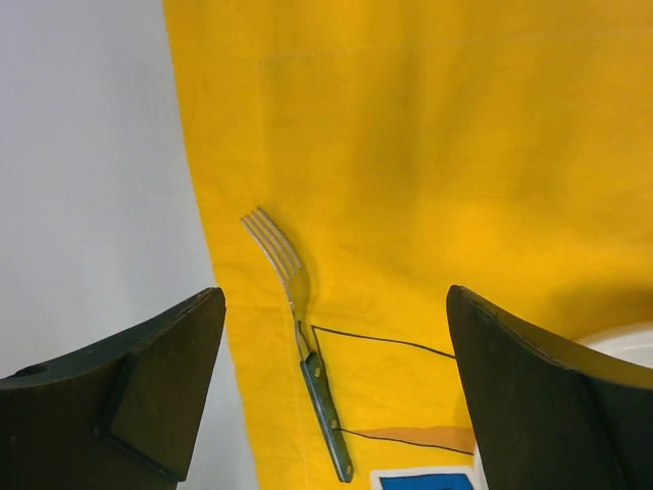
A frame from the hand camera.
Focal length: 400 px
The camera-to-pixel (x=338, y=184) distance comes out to 209 mm.
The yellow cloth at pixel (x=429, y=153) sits 192 mm from the camera.
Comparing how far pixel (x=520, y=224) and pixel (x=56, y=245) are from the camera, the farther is pixel (x=56, y=245).
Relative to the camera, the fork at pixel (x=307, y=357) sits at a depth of 253 mm.
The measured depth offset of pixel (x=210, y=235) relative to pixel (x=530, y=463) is 154 mm.
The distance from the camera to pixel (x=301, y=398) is 277 mm.
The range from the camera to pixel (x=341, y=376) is 261 mm.
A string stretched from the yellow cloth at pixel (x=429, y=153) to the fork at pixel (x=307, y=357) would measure 145 mm.
